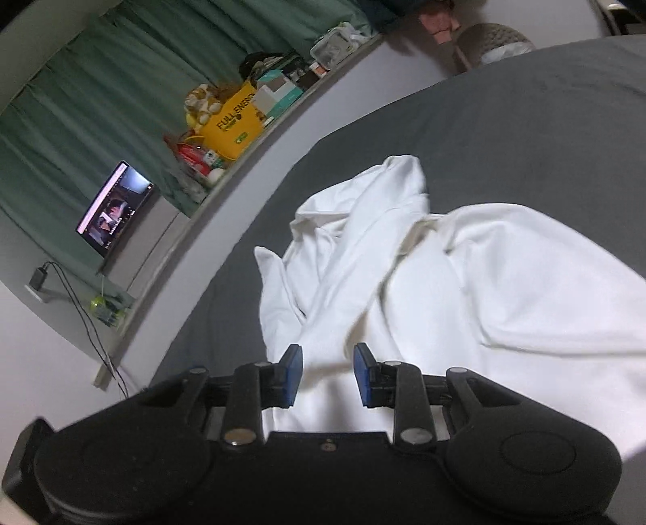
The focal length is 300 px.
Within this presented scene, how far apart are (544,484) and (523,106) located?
412 mm

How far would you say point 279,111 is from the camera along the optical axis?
1143mm

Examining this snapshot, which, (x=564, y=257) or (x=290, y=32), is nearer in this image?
(x=564, y=257)

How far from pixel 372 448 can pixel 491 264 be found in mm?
182

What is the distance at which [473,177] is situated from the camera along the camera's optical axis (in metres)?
0.286

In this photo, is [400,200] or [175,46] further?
[175,46]

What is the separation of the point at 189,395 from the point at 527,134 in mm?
370

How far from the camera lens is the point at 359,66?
1.044m

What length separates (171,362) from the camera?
663mm

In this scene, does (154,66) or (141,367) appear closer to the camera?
(141,367)

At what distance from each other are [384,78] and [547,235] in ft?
4.275

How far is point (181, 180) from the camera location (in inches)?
49.40

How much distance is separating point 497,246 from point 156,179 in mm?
1479

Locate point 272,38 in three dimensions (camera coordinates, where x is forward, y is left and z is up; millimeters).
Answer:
(1251, 315, 1348)

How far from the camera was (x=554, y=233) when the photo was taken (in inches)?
6.17

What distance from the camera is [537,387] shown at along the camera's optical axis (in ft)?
0.428

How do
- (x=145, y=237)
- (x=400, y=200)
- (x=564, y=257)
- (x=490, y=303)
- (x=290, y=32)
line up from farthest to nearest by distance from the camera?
(x=290, y=32) → (x=145, y=237) → (x=400, y=200) → (x=490, y=303) → (x=564, y=257)

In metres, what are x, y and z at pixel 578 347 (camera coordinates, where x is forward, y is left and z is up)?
(0.116, -0.134, -0.036)

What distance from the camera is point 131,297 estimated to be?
71.6 centimetres

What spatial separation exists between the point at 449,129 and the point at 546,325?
13.75 inches

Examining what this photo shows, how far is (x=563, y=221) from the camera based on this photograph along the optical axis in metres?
0.176

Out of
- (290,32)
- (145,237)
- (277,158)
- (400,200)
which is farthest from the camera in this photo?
(290,32)

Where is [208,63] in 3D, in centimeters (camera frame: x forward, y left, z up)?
(126.0, 67.7, 121.6)
